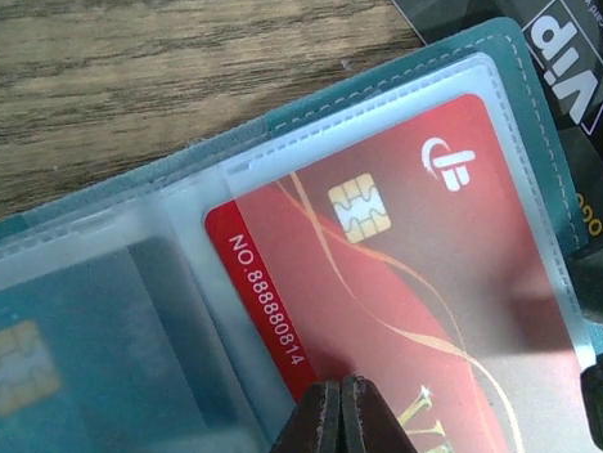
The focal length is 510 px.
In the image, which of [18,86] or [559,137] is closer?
[18,86]

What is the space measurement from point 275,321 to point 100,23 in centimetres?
6.1

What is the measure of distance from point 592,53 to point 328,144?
0.243 feet

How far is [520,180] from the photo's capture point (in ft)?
0.301

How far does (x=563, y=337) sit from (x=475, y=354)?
1.9 cm

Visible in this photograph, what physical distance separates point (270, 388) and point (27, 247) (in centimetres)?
4.7

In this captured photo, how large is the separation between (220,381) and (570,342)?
68 mm

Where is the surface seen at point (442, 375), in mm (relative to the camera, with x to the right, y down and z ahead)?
(27, 29, 95)

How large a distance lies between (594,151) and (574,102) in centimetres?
1.3

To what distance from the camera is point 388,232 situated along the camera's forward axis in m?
0.090

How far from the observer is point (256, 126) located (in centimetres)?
9.3

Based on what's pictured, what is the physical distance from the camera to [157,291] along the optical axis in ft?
0.266

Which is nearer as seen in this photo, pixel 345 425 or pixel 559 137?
pixel 345 425

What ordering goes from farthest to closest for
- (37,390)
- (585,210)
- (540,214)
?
1. (585,210)
2. (540,214)
3. (37,390)

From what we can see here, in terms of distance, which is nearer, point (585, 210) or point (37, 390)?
point (37, 390)

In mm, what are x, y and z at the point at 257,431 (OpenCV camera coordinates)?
(-8, 37, 92)

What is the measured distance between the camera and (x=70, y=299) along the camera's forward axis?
75mm

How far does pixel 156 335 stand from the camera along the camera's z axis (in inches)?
3.16

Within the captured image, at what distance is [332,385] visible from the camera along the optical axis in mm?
91

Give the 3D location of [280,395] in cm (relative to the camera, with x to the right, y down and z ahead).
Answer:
(-0.4, 3.1, 9.4)

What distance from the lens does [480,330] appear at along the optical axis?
94 mm

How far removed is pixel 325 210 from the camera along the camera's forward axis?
0.089 m

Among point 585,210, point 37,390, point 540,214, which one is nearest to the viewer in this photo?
point 37,390
